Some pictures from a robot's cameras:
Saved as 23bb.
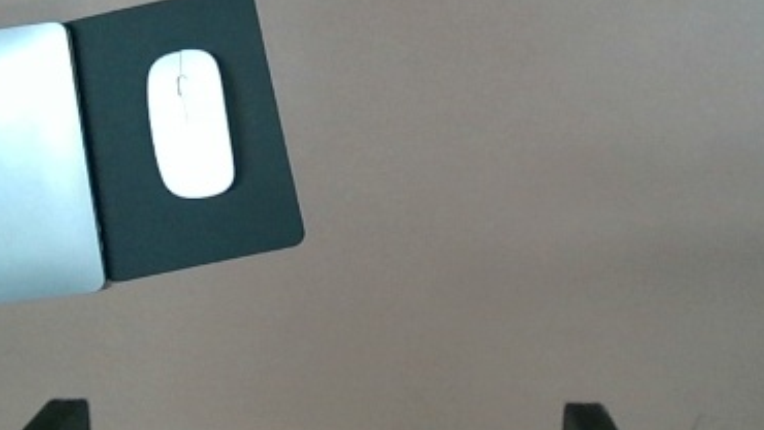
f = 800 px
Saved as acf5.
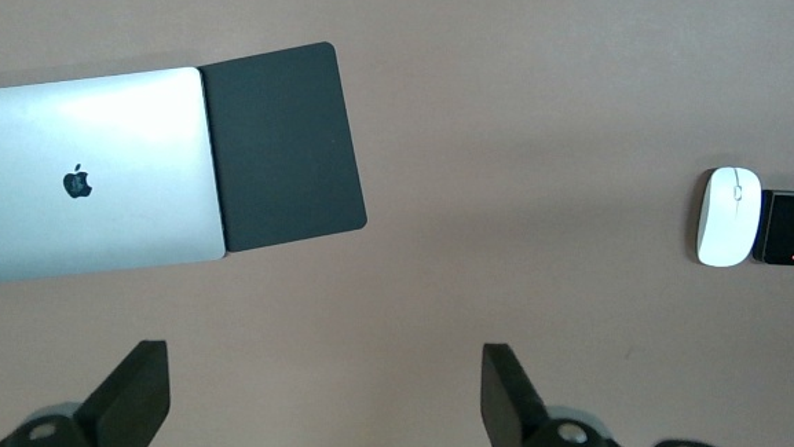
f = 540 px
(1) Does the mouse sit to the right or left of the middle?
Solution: right
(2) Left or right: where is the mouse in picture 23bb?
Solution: left
